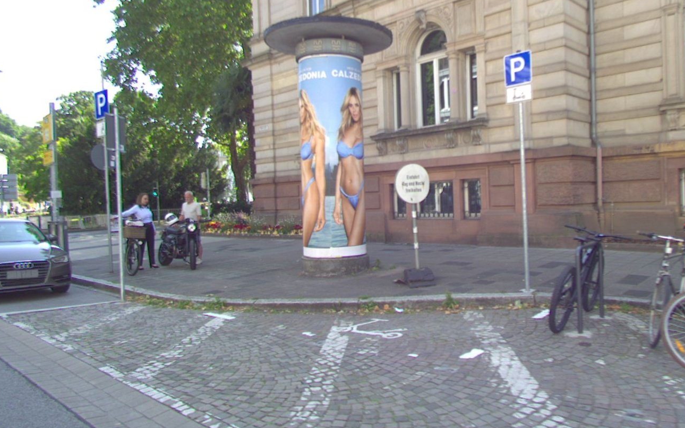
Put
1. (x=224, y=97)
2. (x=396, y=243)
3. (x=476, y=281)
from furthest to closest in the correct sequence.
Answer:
1. (x=224, y=97)
2. (x=396, y=243)
3. (x=476, y=281)

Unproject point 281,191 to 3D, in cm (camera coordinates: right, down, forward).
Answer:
(-223, -82, 2012)

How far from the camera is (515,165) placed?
1136 cm

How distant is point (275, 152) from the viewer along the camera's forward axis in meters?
20.5

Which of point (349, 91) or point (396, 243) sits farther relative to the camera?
point (396, 243)

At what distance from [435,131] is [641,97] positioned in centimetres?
461

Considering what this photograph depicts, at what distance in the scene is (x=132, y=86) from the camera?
31.1m

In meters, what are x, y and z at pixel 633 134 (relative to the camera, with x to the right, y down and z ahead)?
(6.23, -1.66, 10.76)

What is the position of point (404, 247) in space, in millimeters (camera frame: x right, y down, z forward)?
(1555, 799, 12943)

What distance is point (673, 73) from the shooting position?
10.2 metres

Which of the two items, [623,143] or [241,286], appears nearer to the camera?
[241,286]

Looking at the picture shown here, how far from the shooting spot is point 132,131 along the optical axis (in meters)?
48.8

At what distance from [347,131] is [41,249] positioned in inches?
230

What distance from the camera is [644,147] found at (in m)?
10.5

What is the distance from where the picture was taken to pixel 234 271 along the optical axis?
11156 mm

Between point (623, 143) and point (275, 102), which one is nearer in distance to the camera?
point (623, 143)

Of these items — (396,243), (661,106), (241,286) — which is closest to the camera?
(241,286)

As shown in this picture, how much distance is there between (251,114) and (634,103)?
52.2 ft

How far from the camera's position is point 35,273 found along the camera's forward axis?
9.66m

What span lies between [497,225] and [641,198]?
308 centimetres

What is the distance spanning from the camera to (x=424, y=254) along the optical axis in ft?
37.5

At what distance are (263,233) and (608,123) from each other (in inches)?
462

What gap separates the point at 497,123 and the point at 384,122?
11.7 feet
